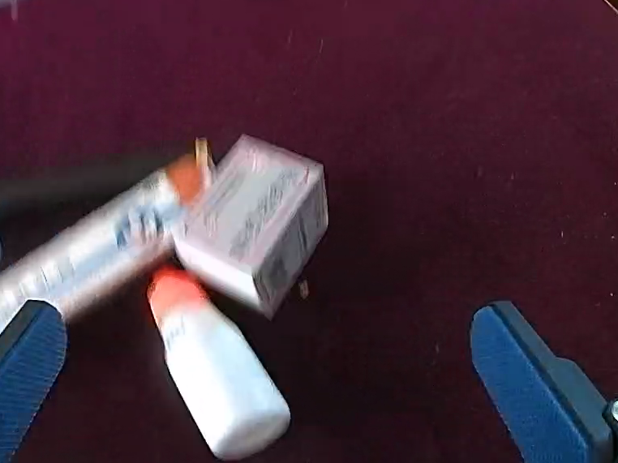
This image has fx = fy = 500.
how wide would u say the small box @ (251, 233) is To grasp the small box @ (251, 233), the gripper must open about 1.7 inches.
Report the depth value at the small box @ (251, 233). By my estimate, the small box @ (251, 233) is 6.2 inches from the camera.
